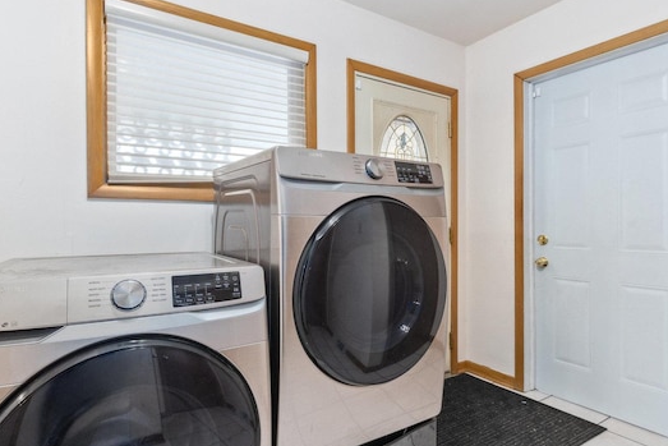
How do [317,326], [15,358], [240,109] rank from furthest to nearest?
[240,109] > [317,326] > [15,358]

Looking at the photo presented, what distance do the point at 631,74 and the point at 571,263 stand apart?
1142 millimetres

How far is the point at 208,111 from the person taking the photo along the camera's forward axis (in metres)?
1.88

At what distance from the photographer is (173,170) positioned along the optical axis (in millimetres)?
1780

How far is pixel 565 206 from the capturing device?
2467mm

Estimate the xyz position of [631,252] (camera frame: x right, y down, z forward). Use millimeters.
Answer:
(1686, 169, 2177)

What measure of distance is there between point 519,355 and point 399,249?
181cm

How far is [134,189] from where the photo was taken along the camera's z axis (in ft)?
5.44

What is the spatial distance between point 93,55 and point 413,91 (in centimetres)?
193

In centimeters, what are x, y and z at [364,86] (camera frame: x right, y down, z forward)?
(19, -87, 241)

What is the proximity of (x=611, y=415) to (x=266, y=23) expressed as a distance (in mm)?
2986

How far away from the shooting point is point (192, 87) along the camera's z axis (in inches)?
72.0

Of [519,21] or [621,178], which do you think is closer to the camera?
[621,178]

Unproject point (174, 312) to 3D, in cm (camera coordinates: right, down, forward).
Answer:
(-39, 22, 90)

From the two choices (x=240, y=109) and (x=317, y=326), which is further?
(x=240, y=109)

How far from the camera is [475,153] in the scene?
288 centimetres

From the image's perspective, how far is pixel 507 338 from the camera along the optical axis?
2647 mm

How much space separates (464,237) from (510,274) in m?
0.44

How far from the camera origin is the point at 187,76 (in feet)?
5.95

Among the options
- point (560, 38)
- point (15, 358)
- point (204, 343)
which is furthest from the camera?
point (560, 38)

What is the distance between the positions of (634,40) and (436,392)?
7.02ft

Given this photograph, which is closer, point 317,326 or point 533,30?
point 317,326

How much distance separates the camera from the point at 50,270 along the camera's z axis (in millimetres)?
996
